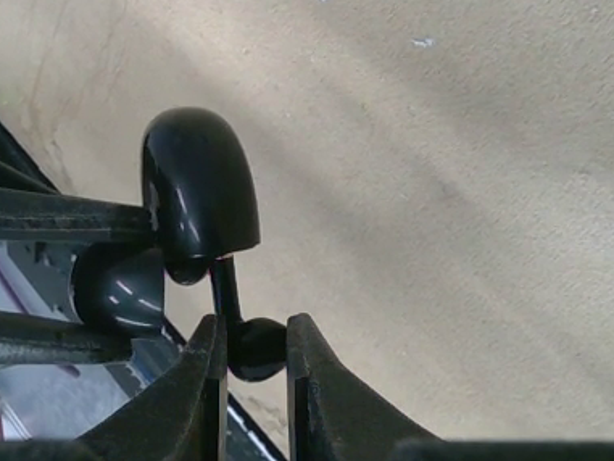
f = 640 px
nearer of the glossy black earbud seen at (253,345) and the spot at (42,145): the glossy black earbud seen at (253,345)
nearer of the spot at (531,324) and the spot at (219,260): the spot at (219,260)
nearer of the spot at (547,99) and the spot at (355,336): the spot at (547,99)
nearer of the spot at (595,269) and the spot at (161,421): the spot at (161,421)
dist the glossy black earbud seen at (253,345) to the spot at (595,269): 9.5 centimetres
